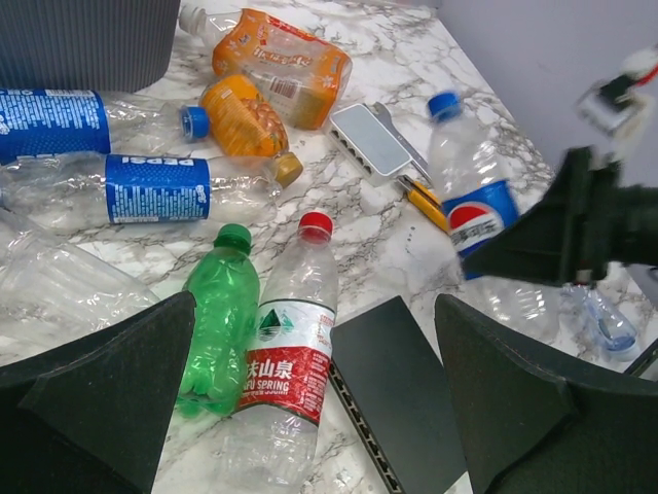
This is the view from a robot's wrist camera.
Which way, right or left, should a helper shove the blue cap at (444, 107), as seen by the camera, so the gap between it and the gripper shrinks?
[A] right
[B] left
Answer: [B] left
For the quickest grab of the green bottle at (224, 287), should the gripper parked at the right or left edge of the picture be used?
[A] left
[B] right
Answer: [A] left
Counting sideways only, which of the green bottle at (224, 287) or the blue cap at (444, 107) sits farther from the right side of the frame?
[A] the blue cap
[B] the green bottle
Answer: [B] the green bottle
